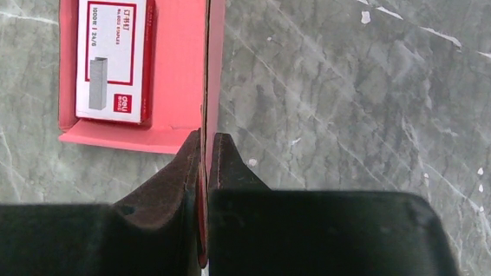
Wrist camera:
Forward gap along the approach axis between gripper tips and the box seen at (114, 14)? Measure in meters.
0.078 m in the pointing direction.

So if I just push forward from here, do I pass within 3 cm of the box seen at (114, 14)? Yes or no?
No.

